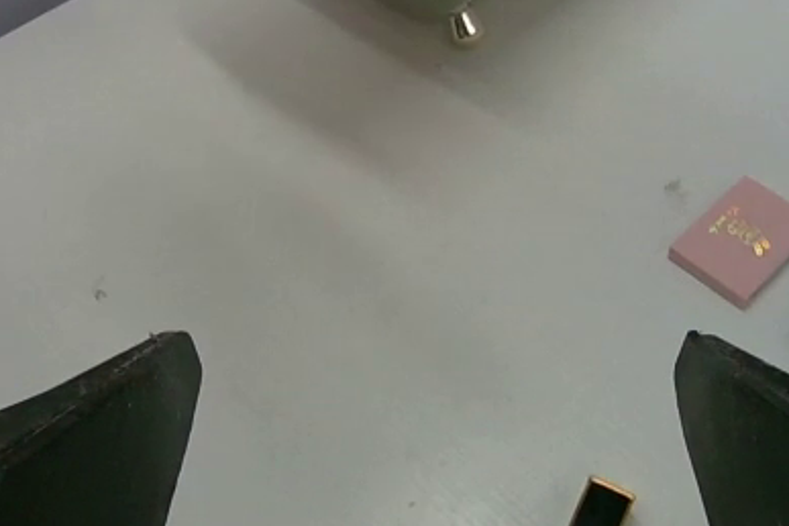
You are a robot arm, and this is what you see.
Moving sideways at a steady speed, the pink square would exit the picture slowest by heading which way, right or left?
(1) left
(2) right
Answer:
1
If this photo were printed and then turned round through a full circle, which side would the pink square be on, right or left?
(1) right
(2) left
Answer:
1
